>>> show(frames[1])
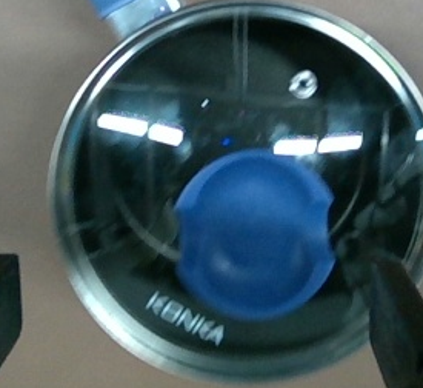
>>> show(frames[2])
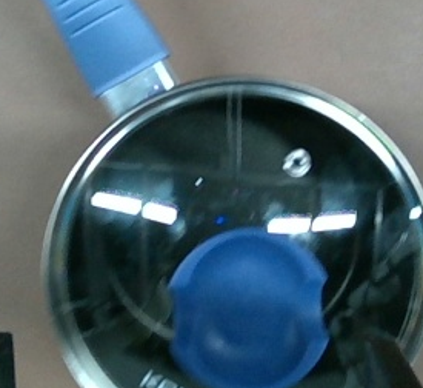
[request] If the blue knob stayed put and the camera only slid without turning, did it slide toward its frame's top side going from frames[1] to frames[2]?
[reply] Yes
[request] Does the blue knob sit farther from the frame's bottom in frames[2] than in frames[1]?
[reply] No
